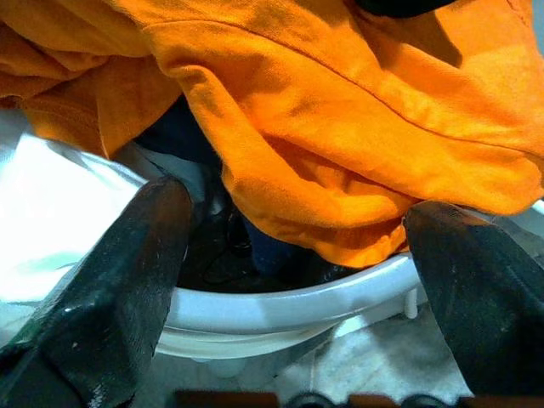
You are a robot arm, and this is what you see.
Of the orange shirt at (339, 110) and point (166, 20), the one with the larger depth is the orange shirt at (339, 110).
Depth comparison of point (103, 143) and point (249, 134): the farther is point (103, 143).
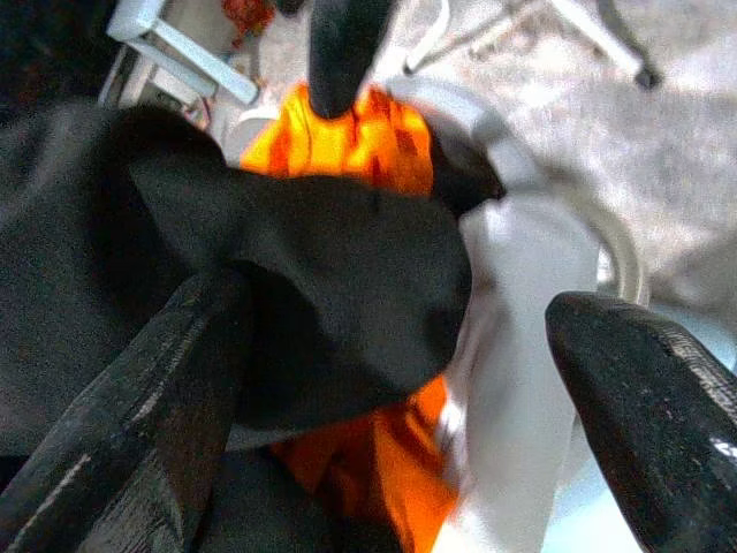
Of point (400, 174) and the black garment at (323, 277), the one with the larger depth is point (400, 174).
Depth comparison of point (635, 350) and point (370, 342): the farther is point (370, 342).
